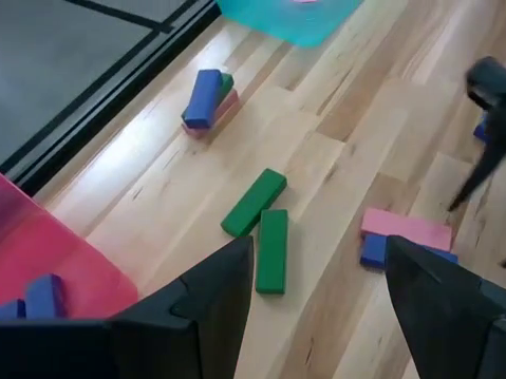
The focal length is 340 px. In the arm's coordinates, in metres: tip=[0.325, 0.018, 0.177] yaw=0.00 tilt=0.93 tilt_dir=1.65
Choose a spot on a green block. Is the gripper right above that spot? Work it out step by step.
Green block: at (269, 185)
Spot straight below the gripper: (332, 348)
Error right in the picture ≈ -0.050 m
Error up in the picture ≈ 0.142 m
Picture right, in the arm's axes = (cos(yaw), sin(yaw)) = (cos(0.00), sin(0.00)) = (1.000, 0.000)
Picture up, in the arm's axes = (-sin(yaw), cos(yaw)) = (0.000, 1.000)
Move = error right · picture right + error up · picture up = -0.050 · (1.000, 0.000) + 0.142 · (0.000, 1.000) = (-0.050, 0.142) m
Target = tip + move = (0.325, 0.018) + (-0.050, 0.142) = (0.275, 0.160) m
Length of the move = √((-0.050)² + 0.142²) = 0.151 m
Lined up (within 0.02 m)? 0.151 ≥ 0.02, so no
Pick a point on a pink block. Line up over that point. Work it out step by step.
Pink block: at (429, 233)
Spot straight below the gripper: (332, 348)
Error right in the picture ≈ 0.088 m
Error up in the picture ≈ 0.085 m
Picture right, in the arm's axes = (cos(yaw), sin(yaw)) = (cos(0.00), sin(0.00)) = (1.000, 0.000)
Picture up, in the arm's axes = (-sin(yaw), cos(yaw)) = (0.000, 1.000)
Move = error right · picture right + error up · picture up = 0.088 · (1.000, 0.000) + 0.085 · (0.000, 1.000) = (0.088, 0.085) m
Target = tip + move = (0.325, 0.018) + (0.088, 0.085) = (0.413, 0.103) m
Length of the move = √(0.088² + 0.085²) = 0.122 m
Lined up to begin with (within 0.02 m)? 0.122 ≥ 0.02, so no
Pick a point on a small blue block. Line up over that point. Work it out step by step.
Small blue block: at (11, 310)
Spot straight below the gripper: (332, 348)
Error right in the picture ≈ -0.259 m
Error up in the picture ≈ 0.027 m
Picture right, in the arm's axes = (cos(yaw), sin(yaw)) = (cos(0.00), sin(0.00)) = (1.000, 0.000)
Picture up, in the arm's axes = (-sin(yaw), cos(yaw)) = (0.000, 1.000)
Move = error right · picture right + error up · picture up = -0.259 · (1.000, 0.000) + 0.027 · (0.000, 1.000) = (-0.259, 0.027) m
Target = tip + move = (0.325, 0.018) + (-0.259, 0.027) = (0.066, 0.045) m
Length of the move = √((-0.259)² + 0.027²) = 0.260 m
Lined up to begin with (within 0.02 m)? 0.260 ≥ 0.02, so no
